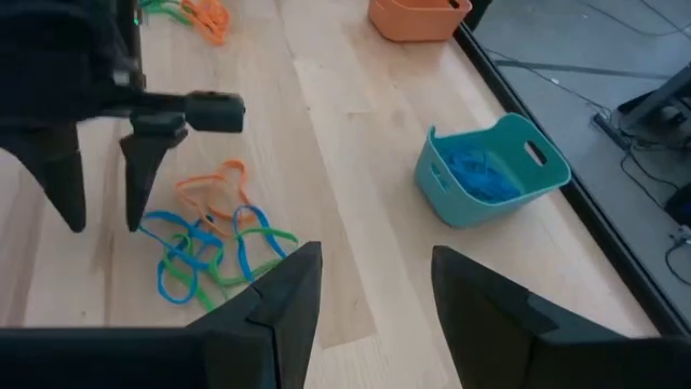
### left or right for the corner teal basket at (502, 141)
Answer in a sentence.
The side of the gripper that the corner teal basket at (502, 141) is on is the right.

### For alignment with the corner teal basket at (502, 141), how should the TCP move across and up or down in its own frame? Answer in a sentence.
The in-plane displacement from the gripper axis to the corner teal basket at (502, 141) amounts to 17.7 cm to the right and 3.1 cm down.

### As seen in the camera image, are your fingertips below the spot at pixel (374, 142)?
Yes.

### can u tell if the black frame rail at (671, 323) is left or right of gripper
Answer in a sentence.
From the hand's current position, the black frame rail at (671, 323) is to the right.

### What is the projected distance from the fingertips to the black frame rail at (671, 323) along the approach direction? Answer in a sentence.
Looking down the gripper's axis, the fingertips are behind the black frame rail at (671, 323) by 18.5 cm.

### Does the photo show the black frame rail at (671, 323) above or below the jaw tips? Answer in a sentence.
The black frame rail at (671, 323) appears below the jaw tips in the photo.

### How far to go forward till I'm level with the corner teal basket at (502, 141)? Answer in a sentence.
For the fingertips to be even with the corner teal basket at (502, 141), the arm must advance 32.6 cm.

